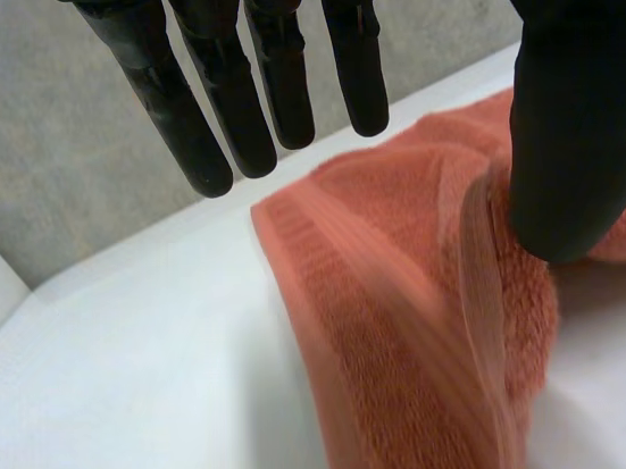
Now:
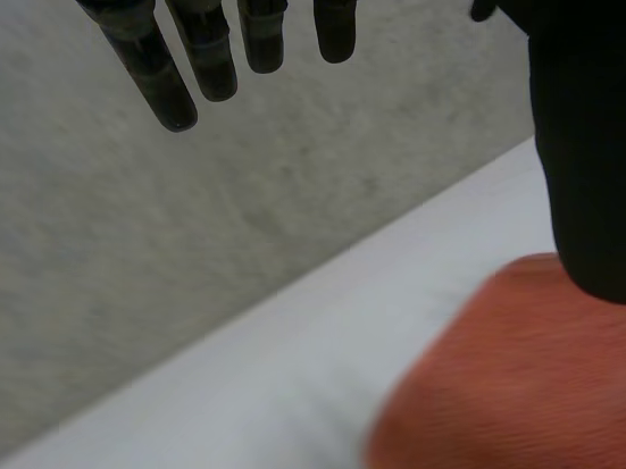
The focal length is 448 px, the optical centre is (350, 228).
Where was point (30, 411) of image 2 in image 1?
[139, 210]
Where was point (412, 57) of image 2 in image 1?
out of view
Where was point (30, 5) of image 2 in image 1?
out of view
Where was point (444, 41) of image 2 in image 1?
out of view
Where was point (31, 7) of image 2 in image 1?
out of view
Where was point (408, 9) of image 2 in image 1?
out of view
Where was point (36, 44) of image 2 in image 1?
out of view
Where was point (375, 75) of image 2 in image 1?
out of view
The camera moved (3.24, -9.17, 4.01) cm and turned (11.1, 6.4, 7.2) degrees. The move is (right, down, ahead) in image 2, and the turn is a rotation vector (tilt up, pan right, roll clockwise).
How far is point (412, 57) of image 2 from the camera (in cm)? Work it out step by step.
In image 1: out of view, so can't triangulate
Depth by eye ≈ 73.9 cm
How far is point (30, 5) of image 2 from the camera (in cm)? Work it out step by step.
In image 1: out of view, so can't triangulate
Depth by eye ≈ 52.0 cm
